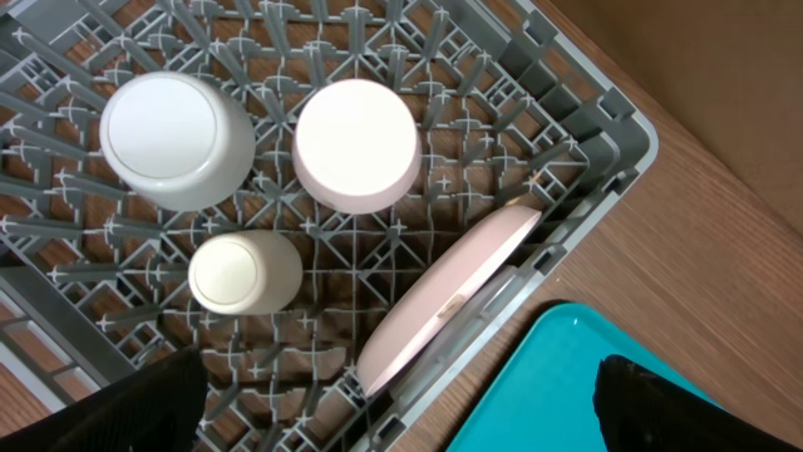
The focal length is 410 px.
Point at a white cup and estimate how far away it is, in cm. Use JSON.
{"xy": [177, 129], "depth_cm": 31.4}
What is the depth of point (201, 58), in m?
0.413
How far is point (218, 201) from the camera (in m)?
0.357
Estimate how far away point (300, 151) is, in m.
0.327
